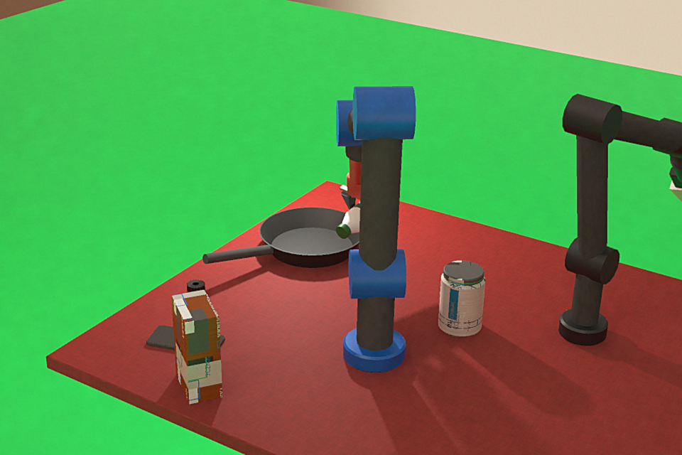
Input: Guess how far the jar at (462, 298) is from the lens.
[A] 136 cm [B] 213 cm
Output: B
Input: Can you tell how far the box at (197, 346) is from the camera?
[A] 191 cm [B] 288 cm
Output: A
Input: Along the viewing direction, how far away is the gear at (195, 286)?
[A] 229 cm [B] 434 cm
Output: A
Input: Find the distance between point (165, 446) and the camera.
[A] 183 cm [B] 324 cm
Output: B
